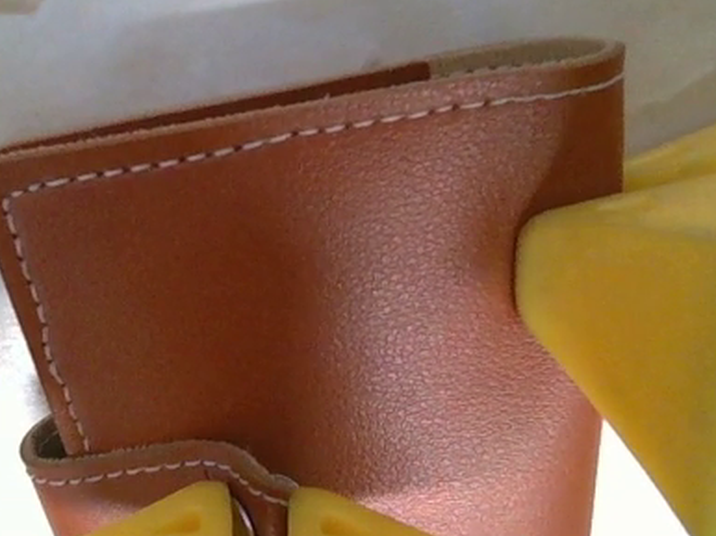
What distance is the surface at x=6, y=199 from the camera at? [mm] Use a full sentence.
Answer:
Relative to the camera, the surface at x=6, y=199 sits at a depth of 79 millimeters.
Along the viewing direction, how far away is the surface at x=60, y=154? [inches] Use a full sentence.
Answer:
From the lens, the surface at x=60, y=154 is about 3.0 inches away.
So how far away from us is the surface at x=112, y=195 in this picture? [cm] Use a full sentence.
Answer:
The surface at x=112, y=195 appears at a camera distance of 8.0 centimeters.
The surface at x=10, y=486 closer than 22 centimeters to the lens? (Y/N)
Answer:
Y.
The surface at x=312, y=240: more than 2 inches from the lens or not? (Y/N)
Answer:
Y.
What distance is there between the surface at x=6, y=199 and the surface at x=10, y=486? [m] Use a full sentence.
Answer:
Measured in 3D, the distance from the surface at x=6, y=199 to the surface at x=10, y=486 is 0.055 meters.
